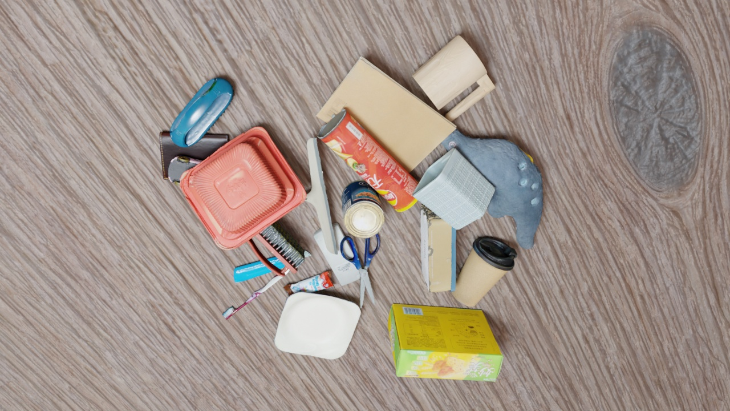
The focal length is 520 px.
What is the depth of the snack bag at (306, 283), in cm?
109.1
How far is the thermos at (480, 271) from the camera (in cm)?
107.6
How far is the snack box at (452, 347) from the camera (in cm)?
108.9
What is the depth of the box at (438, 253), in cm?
104.6
